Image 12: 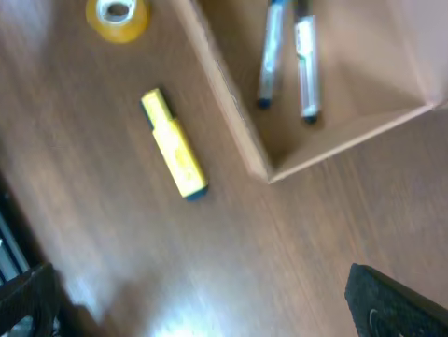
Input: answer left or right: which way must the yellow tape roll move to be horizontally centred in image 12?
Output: right
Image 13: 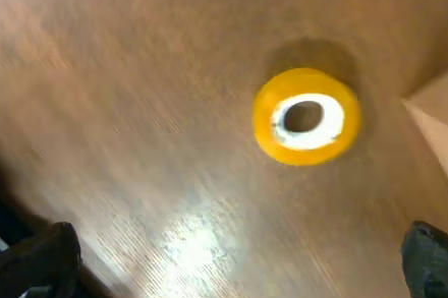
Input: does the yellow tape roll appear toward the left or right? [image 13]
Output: right
